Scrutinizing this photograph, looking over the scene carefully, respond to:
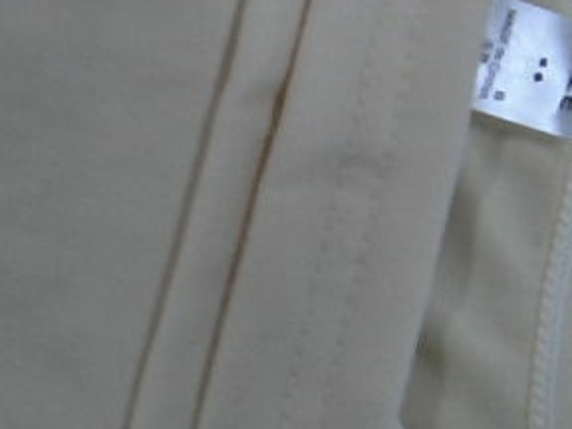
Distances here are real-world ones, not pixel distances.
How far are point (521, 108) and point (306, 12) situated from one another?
0.143ft

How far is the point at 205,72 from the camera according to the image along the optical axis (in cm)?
15.3

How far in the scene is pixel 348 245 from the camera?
159 mm

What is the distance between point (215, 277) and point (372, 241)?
1.09 inches

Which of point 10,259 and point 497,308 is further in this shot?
point 497,308

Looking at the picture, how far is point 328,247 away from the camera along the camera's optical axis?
6.21 inches

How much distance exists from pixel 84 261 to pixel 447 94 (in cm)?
6.9

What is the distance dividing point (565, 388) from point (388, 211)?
4.8cm

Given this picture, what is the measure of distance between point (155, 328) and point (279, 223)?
0.090 feet

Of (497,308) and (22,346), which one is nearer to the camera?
(22,346)

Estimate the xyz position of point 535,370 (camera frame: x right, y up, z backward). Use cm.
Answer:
(4.5, -2.8, -17.0)

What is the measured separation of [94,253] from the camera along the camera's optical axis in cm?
15.0

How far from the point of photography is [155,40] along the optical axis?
0.496 feet

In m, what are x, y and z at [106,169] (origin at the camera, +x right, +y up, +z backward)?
(-0.030, 0.007, -0.149)

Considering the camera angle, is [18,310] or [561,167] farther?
[561,167]

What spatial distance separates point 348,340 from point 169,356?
3.1 centimetres

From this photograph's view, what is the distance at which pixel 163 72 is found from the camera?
0.152 metres

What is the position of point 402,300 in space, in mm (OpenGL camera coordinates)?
(20, -15, -161)

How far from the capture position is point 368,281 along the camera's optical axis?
15.9cm

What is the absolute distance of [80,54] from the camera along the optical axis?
0.486 ft

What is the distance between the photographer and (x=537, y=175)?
6.77 inches
